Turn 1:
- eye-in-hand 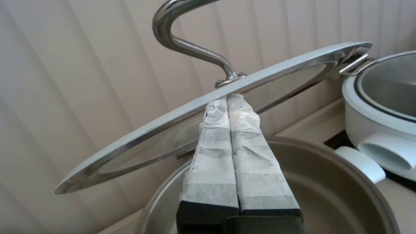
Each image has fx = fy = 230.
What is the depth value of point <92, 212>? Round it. That's 0.46 m.
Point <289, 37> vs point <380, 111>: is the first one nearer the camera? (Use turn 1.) No.
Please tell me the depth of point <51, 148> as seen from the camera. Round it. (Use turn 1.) I'd say 0.39 m.
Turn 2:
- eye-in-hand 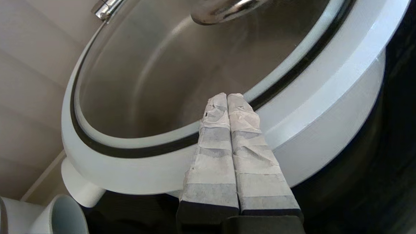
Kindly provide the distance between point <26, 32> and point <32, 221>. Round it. It's about 0.26 m.
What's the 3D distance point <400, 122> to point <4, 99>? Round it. ~0.50 m
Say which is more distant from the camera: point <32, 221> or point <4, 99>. point <4, 99>
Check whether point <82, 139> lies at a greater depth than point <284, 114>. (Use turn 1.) No.
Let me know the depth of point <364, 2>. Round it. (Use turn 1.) Depth: 0.55 m.
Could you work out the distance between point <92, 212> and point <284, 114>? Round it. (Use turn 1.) 0.48 m
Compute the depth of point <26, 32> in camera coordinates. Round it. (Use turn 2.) Close to 0.33 m.
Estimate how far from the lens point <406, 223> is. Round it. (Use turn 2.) I'd estimate 0.16 m.
